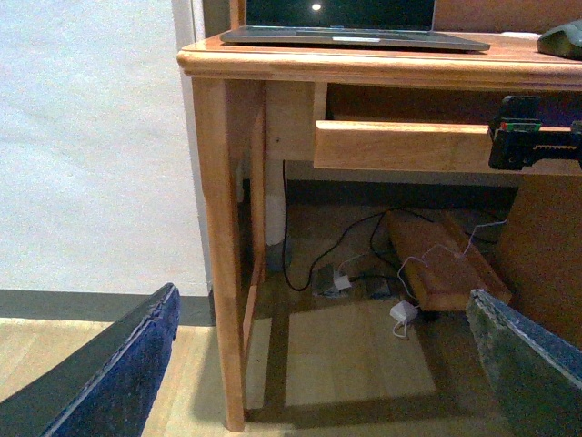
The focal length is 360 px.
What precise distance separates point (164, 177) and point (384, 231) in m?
0.945

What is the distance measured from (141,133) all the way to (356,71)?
1.620 feet

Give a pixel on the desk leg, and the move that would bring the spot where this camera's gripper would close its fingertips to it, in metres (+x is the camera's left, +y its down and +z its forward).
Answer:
(223, 255), offset (0.103, 0.023, 0.404)

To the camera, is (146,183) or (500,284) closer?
(146,183)

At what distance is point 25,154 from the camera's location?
0.719 meters

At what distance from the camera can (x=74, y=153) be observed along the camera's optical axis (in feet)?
2.350

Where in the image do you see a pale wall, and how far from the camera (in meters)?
(91,137), 0.697 meters

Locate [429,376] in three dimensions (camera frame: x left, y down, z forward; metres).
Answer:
(-0.340, 0.373, 0.883)

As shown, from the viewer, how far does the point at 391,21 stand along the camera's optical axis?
55.7 centimetres

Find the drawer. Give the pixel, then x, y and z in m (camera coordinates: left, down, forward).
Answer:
(400, 146), at (-0.108, -0.076, 0.355)

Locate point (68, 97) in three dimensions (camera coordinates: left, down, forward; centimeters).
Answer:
(40.6, -23.0, 65.8)

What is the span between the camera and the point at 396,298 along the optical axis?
1.117 m

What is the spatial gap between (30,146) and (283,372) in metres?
0.733

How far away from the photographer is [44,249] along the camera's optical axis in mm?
849

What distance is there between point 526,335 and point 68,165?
0.834 m

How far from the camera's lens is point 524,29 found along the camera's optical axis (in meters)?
0.673

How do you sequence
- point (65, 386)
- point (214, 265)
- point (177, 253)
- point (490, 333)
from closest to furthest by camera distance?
point (65, 386), point (490, 333), point (214, 265), point (177, 253)

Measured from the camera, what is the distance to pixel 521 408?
0.081 metres

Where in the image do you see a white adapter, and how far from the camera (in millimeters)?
[402, 314], 1026 millimeters

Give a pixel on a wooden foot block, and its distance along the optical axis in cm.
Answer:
(441,264), 113.1 cm

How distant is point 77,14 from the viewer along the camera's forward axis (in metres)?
0.589

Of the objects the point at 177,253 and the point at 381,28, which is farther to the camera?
the point at 177,253
